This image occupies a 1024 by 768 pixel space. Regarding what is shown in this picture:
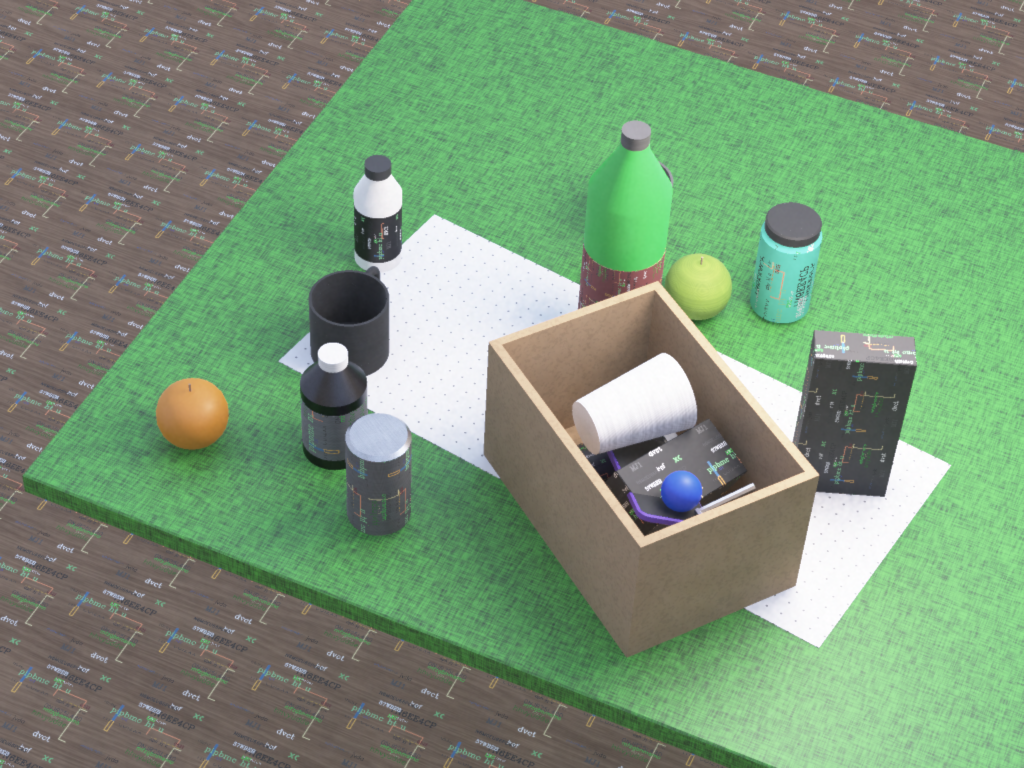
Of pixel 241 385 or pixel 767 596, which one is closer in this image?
pixel 767 596

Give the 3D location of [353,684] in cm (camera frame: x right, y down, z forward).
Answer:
(-23.5, 44.5, 331.2)

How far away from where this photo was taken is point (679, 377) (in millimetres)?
2209

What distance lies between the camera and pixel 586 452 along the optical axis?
2288mm

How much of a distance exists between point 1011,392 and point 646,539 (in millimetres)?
594

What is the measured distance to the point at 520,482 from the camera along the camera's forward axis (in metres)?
2.302

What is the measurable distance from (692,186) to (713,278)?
23.7cm

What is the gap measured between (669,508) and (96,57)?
8.059 ft

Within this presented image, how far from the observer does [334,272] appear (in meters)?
2.441

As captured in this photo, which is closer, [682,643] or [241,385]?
[682,643]

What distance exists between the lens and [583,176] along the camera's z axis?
8.836ft

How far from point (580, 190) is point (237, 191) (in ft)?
4.932

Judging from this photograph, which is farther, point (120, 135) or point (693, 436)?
point (120, 135)

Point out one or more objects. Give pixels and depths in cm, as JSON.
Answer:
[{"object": "ball", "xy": [681, 491], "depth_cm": 214.8}, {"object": "can", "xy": [378, 474], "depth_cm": 221.9}]

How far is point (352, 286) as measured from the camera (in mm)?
2459

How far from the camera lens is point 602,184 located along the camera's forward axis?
2.303m

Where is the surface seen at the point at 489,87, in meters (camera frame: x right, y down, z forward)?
(-0.028, -0.372, 2.803)

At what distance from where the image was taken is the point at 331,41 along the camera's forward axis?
437.1 centimetres
